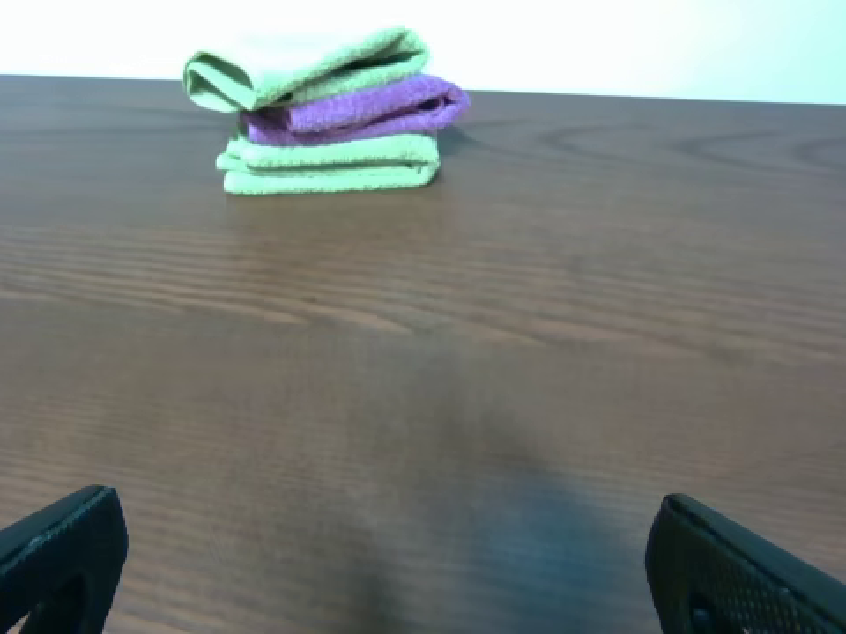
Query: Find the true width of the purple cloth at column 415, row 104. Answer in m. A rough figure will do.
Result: About 0.03 m.
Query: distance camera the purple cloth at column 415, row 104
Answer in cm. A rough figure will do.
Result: About 41 cm.
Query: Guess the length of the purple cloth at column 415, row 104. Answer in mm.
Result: About 162 mm.
